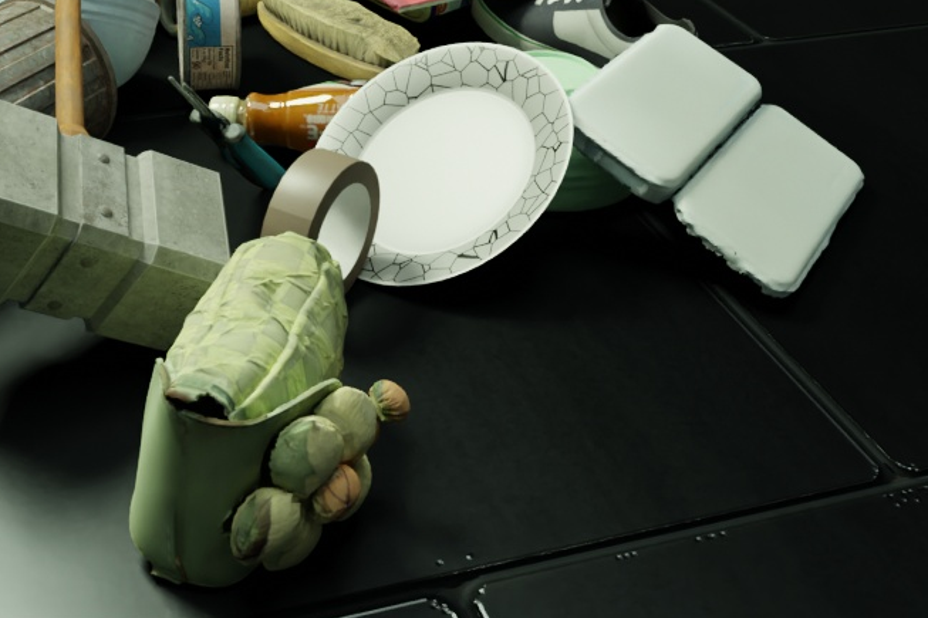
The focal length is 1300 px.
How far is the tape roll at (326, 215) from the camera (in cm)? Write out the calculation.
Edges: (273, 189), (370, 251)
Actual span: about 6.9 cm
Span in pixels = sqrt((370 - 273)^2 + (251 - 189)^2) = 115 px
Depth = focal length * actual span / span in pixels = 1300 * 6.9 / 115 = 78.0 cm
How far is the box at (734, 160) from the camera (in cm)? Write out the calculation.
Edges: (602, 66), (830, 238)
Actual span: about 19.4 cm
Span in pixels = sqrt((830 - 602)^2 + (238 - 66)^2) = 286 px
Depth = focal length * actual span / span in pixels = 1300 * 19.4 / 286 = 88.2 cm
